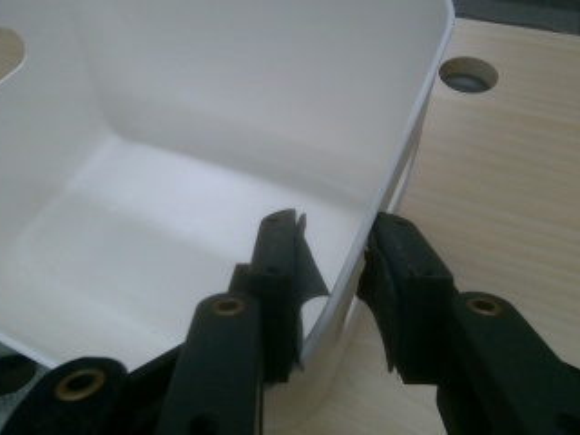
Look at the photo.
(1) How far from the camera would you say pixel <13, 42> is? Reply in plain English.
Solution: Roughly 43.1 centimetres.
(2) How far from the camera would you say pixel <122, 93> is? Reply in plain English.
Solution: Roughly 28.5 centimetres.
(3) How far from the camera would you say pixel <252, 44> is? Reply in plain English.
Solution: Roughly 22.1 centimetres.
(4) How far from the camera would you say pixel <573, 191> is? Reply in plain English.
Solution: Roughly 26.4 centimetres.
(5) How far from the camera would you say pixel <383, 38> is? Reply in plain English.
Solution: Roughly 18.8 centimetres.
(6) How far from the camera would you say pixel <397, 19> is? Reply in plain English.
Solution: Roughly 18.1 centimetres.
